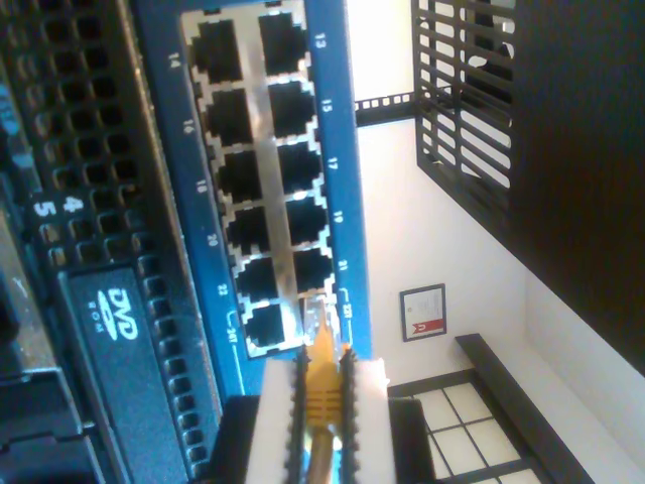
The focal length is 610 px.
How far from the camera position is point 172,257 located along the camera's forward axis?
135mm

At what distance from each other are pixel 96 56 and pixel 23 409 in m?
0.082

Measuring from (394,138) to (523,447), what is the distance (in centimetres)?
255.6

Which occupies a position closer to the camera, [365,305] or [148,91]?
[148,91]

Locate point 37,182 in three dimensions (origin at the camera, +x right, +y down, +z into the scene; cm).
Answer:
(-5.7, -1.1, 12.1)

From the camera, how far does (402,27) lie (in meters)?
2.928

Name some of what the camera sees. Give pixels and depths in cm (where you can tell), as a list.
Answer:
- blue switch (333,151): 14.5 cm
- cable (320,387)
- small clear plug (314,316)
- port block (264,182): 14.4 cm
- black perforated panel (92,223): 12.8 cm

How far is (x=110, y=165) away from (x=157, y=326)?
39 millimetres

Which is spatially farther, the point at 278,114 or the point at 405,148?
the point at 405,148

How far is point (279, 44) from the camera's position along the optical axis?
0.432ft

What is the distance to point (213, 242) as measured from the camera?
0.483ft

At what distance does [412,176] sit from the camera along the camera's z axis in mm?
4490

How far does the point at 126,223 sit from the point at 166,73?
0.032 m

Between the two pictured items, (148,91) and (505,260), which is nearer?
(148,91)

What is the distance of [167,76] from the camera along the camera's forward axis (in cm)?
12.8

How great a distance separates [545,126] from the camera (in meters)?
0.360

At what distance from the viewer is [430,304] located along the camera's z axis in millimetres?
5419

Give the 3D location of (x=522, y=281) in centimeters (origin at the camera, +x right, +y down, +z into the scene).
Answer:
(167.0, 36.5, 534.6)
